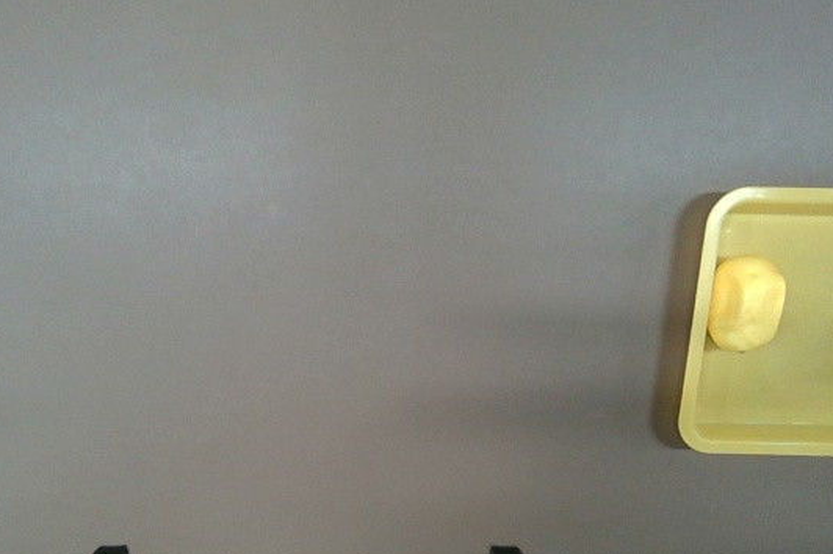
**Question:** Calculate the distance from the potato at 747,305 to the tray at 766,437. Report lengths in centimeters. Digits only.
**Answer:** 14.6

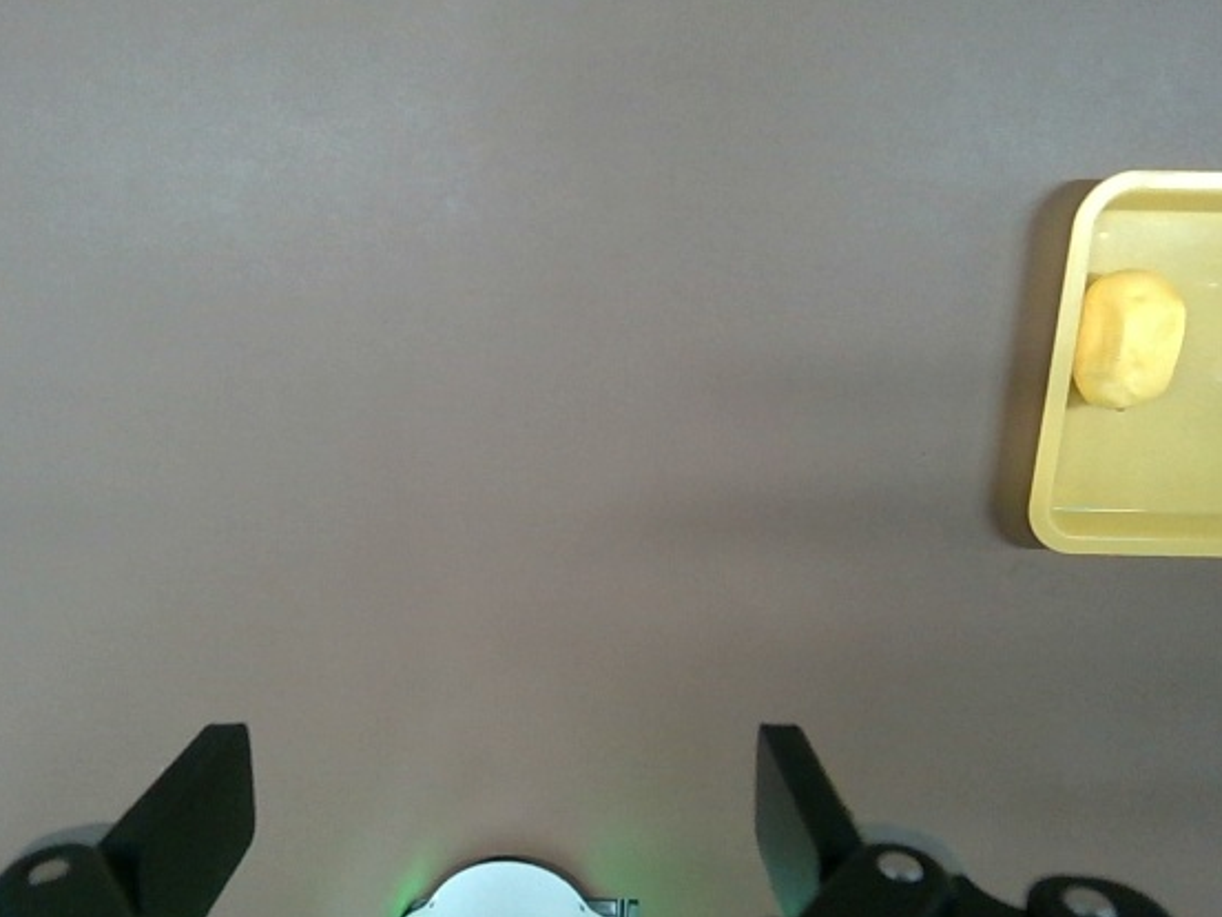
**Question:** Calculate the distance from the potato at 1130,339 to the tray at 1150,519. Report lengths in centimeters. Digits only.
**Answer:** 14.6

